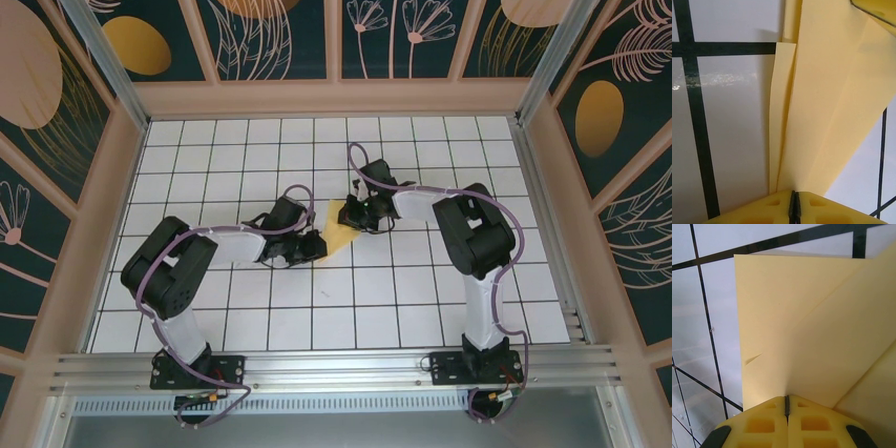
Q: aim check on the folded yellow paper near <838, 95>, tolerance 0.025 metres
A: no
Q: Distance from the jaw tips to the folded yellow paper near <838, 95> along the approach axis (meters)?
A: 0.026 metres
